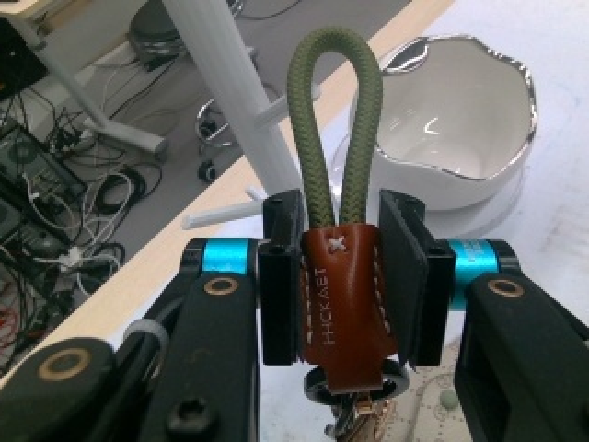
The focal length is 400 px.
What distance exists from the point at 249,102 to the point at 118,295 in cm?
30.7

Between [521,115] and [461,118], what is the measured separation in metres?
0.049

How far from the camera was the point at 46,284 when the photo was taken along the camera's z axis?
4.146 feet

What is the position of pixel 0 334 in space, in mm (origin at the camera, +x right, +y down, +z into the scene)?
(-894, 345, 1228)

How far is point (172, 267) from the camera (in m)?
0.392

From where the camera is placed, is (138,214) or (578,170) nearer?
(578,170)

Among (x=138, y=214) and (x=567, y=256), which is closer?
(x=567, y=256)

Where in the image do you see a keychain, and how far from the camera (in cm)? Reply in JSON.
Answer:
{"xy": [343, 299], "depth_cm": 9.0}

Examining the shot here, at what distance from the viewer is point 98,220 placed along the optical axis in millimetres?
1355

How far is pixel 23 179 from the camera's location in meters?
1.303

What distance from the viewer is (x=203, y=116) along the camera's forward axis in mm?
1380

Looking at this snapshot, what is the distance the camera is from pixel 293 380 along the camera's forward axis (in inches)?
11.39

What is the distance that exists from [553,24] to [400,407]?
0.450 metres

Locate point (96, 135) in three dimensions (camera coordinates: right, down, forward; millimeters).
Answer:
(-804, -349, 1633)

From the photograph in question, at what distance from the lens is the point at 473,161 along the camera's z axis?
32.2cm

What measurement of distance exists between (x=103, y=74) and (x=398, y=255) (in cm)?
223.2

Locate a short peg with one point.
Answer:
(216,216)

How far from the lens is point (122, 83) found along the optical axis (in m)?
1.866

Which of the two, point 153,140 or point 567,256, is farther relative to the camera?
point 153,140
